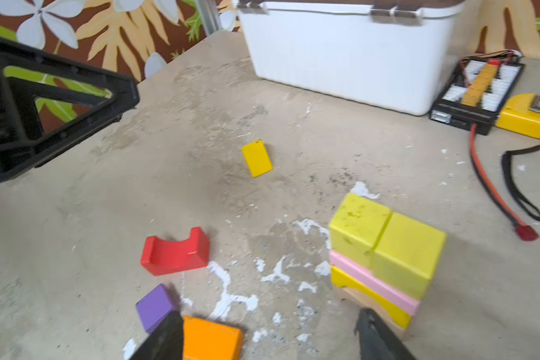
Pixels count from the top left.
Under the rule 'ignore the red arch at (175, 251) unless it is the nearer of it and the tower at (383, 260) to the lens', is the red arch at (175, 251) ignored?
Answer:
Yes
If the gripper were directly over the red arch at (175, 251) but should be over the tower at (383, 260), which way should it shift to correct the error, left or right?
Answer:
Right
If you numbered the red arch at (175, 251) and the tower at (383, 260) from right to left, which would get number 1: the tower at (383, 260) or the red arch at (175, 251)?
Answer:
The tower
